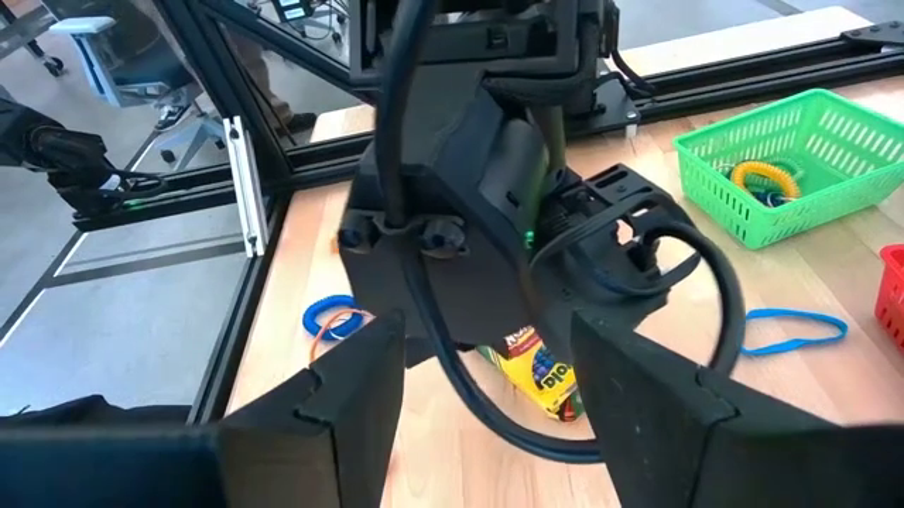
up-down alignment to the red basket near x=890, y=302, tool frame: Down: 77 mm.
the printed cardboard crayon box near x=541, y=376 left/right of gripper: Right.
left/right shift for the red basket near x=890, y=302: Right: 270 mm.
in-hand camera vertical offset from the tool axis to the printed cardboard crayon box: Down: 129 mm.
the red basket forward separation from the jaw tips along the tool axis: 165 mm.
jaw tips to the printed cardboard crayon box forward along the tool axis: 161 mm.
